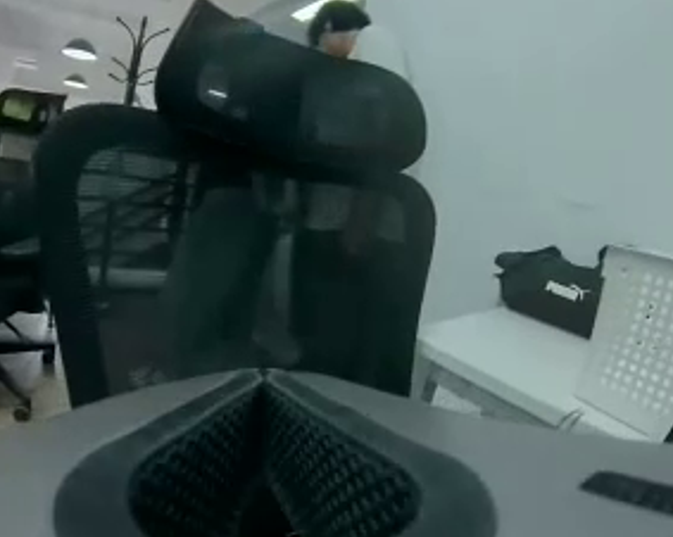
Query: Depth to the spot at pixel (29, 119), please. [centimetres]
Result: Approximately 101.5 cm
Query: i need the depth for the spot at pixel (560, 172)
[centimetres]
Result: Approximately 95.4 cm
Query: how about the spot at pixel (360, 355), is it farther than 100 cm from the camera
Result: No
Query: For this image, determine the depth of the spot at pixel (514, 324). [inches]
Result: Approximately 31.7 in
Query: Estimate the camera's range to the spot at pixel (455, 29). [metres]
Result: Approximately 1.129 m
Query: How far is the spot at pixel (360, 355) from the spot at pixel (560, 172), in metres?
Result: Approximately 0.847 m
